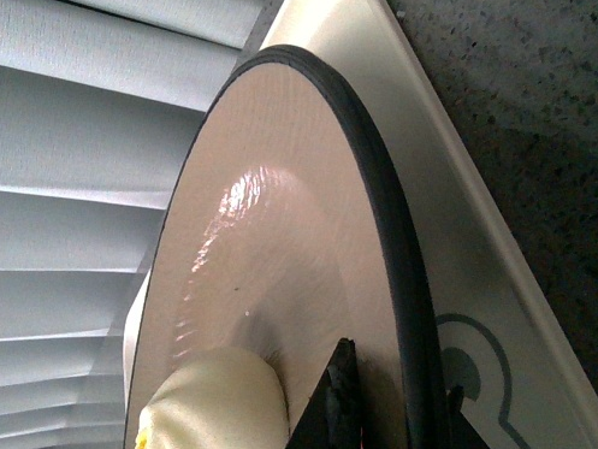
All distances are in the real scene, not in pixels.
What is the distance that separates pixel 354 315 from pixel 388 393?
2.2 centimetres

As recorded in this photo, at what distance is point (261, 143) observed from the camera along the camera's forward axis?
0.160 m

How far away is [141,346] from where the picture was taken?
247mm

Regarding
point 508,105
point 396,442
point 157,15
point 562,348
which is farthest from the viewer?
point 157,15

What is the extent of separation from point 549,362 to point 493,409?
0.018 metres

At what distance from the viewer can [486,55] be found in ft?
0.400

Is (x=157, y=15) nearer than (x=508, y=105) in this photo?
No

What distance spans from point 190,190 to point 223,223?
0.027 meters

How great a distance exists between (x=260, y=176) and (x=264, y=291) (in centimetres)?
4.1

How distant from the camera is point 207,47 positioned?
28.1cm

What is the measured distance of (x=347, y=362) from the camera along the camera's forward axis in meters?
0.085

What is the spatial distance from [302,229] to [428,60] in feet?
0.203

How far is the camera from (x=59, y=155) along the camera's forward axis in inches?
12.26

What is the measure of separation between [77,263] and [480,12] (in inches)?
17.24

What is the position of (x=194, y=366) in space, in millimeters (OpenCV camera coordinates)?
(-33, 45, 152)

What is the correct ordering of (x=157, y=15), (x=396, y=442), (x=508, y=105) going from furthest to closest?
(x=157, y=15) → (x=508, y=105) → (x=396, y=442)

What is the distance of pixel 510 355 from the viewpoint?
0.334 ft

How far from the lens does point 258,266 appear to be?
178mm

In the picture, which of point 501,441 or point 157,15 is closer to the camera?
point 501,441

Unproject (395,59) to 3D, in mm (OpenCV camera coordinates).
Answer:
(30, -51, 149)

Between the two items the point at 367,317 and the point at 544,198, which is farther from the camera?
the point at 544,198

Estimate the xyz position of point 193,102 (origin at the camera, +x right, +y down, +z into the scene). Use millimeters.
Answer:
(-67, -77, 309)

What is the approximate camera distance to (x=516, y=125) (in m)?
0.113
